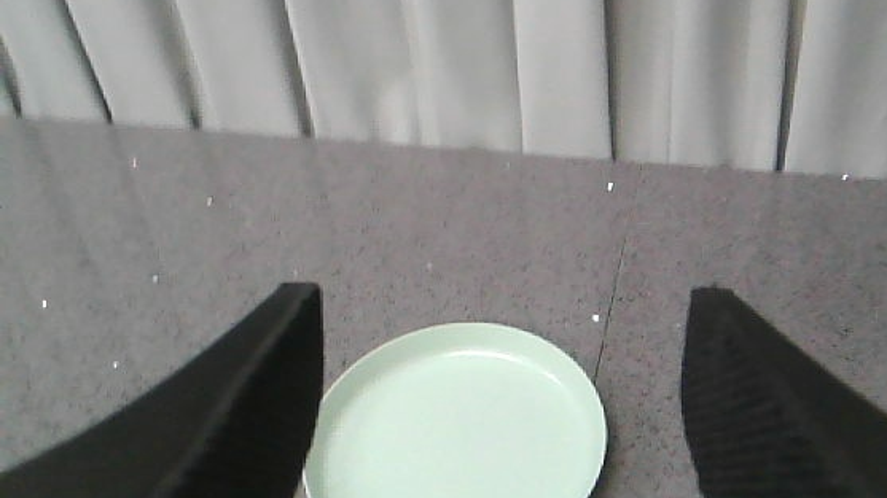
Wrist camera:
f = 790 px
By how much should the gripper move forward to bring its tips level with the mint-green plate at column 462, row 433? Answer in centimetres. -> 30.6
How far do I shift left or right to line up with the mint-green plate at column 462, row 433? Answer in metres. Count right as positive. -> -0.027
